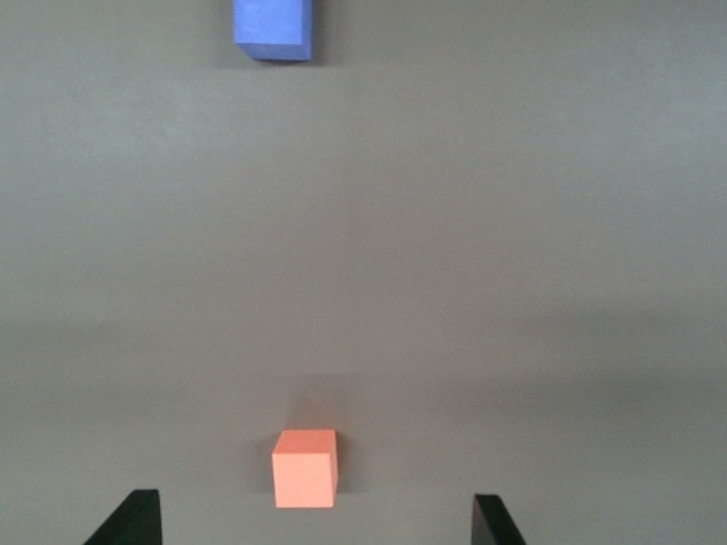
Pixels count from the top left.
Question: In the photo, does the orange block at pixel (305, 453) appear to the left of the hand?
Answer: Yep

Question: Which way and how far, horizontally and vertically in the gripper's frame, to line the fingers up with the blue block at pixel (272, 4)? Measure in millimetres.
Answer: Move the gripper 58 millimetres to the left and 284 millimetres up.

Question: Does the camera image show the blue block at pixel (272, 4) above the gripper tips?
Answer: Yep.

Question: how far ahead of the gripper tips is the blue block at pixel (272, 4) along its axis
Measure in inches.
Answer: 12.7 inches in the pointing direction.

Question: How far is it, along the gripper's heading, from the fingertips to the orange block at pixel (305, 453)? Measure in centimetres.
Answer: It's 37.4 centimetres.

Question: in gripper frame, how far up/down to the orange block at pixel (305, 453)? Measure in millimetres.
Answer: It's 132 millimetres down.

